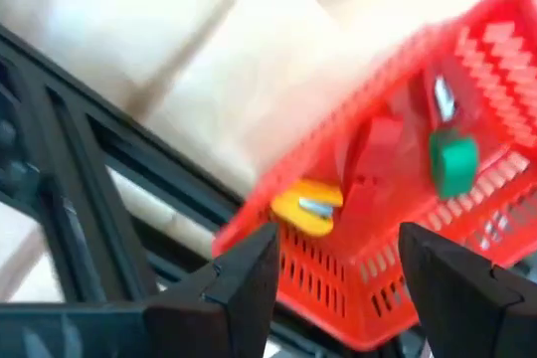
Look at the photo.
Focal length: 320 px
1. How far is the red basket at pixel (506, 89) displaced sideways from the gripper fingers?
8.1 cm to the right
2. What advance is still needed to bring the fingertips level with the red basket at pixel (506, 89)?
5.8 cm
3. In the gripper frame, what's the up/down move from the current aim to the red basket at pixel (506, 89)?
4.5 cm up
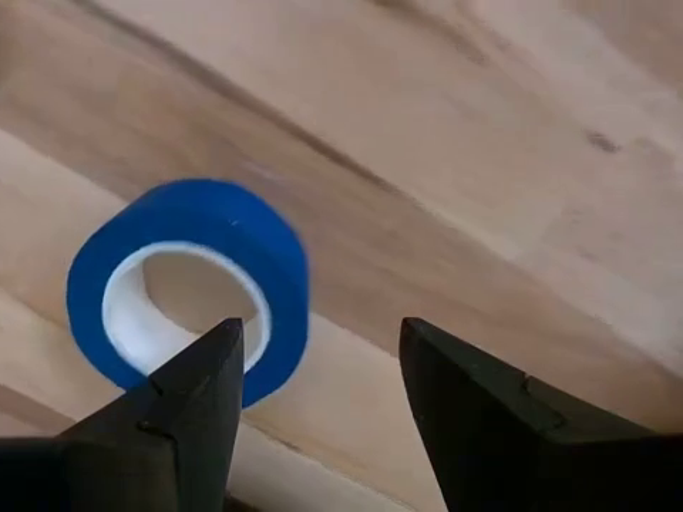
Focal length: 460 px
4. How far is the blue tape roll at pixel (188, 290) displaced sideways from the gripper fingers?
4.1 cm to the left
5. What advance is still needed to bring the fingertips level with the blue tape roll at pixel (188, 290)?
4.1 cm
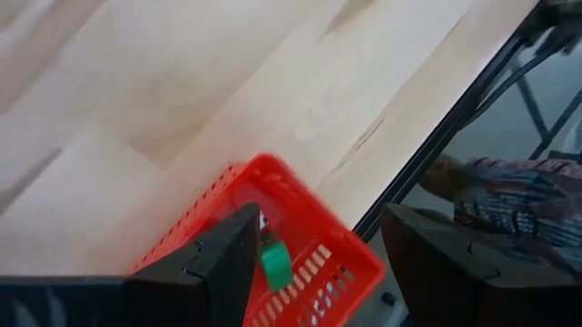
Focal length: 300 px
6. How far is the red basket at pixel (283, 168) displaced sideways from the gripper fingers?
1.5 cm to the left
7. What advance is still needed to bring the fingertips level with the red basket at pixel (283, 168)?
3.1 cm
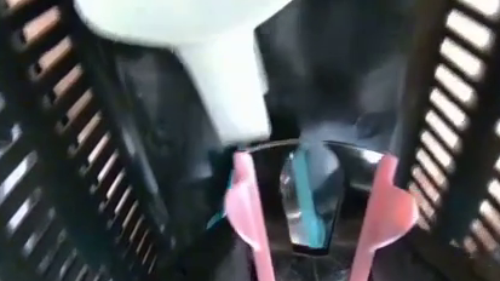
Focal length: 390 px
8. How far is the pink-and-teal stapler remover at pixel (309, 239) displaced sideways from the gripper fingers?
0.3 cm to the left
